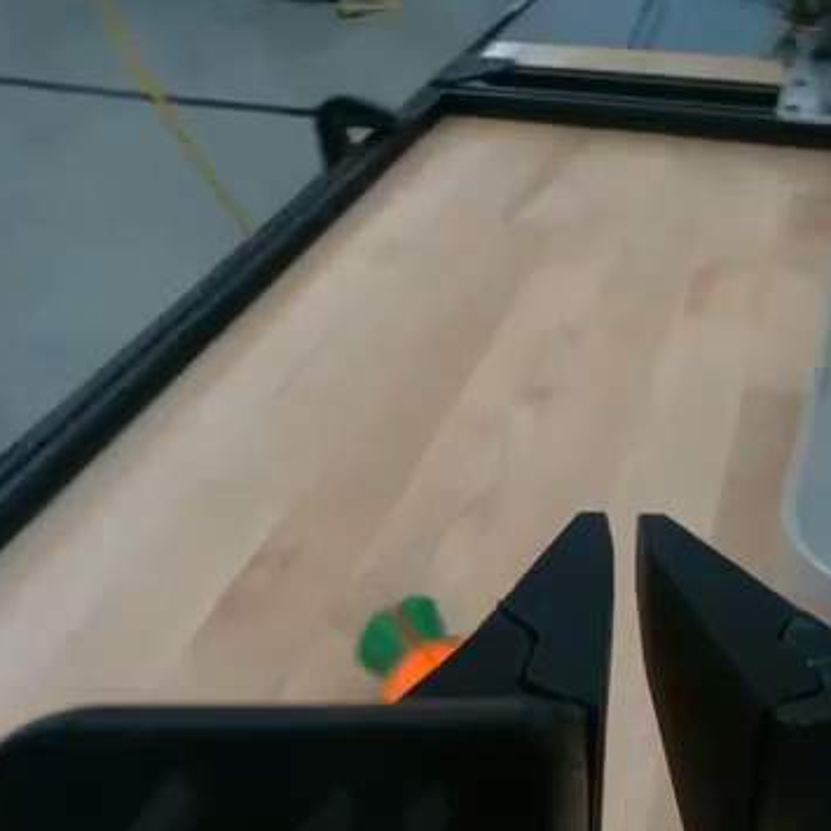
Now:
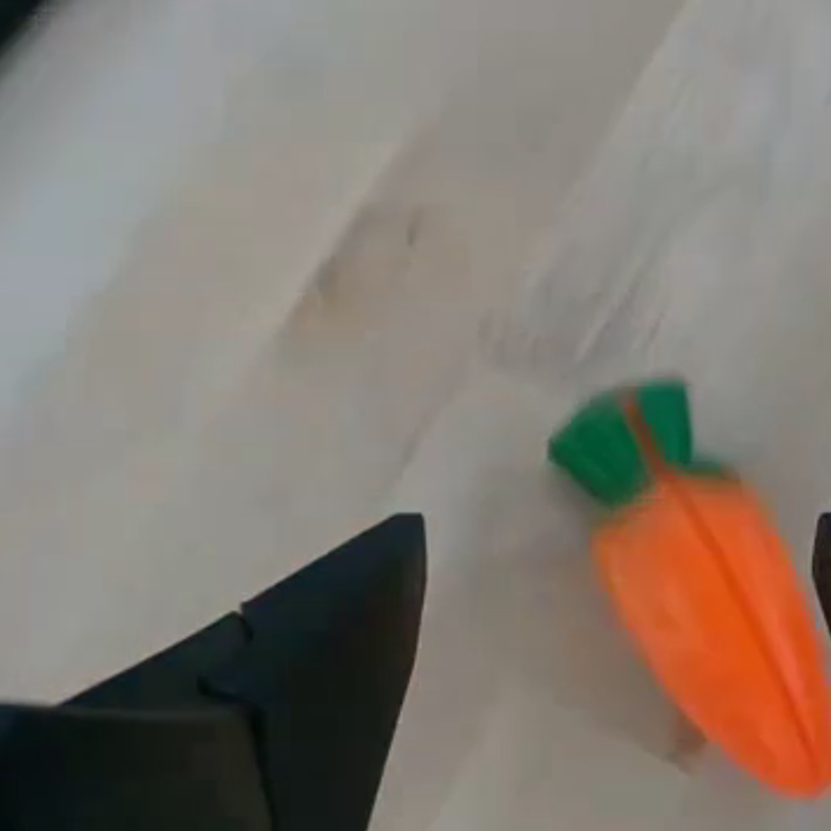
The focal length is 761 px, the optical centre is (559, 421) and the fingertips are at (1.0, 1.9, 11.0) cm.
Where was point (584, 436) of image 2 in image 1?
[370, 638]
